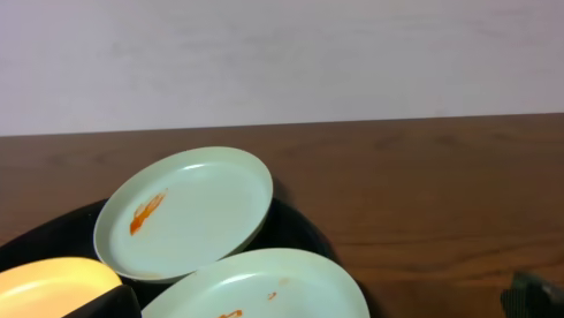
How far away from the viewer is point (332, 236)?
365 mm

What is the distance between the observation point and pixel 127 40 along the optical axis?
600mm

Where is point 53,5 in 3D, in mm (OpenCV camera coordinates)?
(-341, -230, 593)

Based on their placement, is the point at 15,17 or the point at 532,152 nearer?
the point at 532,152

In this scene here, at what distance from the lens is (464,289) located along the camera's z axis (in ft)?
0.927

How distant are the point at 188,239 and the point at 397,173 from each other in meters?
0.252

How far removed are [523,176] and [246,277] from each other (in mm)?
326

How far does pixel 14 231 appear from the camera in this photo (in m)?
0.456

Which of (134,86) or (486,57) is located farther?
(134,86)

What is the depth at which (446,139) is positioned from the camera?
502 mm

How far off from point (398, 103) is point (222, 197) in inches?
12.69

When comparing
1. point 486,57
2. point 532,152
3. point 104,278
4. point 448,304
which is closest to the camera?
point 448,304

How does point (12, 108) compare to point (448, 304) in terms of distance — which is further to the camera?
point (12, 108)

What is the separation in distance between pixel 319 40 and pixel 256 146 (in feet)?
0.594

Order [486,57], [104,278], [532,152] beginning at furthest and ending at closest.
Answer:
[486,57] > [532,152] > [104,278]

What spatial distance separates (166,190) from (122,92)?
0.966ft

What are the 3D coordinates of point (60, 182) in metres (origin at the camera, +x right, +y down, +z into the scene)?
(-0.312, 0.034, 0.551)

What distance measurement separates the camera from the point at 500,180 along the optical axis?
403 mm

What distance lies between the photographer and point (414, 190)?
0.410 m

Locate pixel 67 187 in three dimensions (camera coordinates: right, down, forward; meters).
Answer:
(-0.294, 0.039, 0.534)

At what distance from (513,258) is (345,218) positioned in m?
0.158

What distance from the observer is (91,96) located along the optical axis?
0.662 metres

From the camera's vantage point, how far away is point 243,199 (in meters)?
0.392
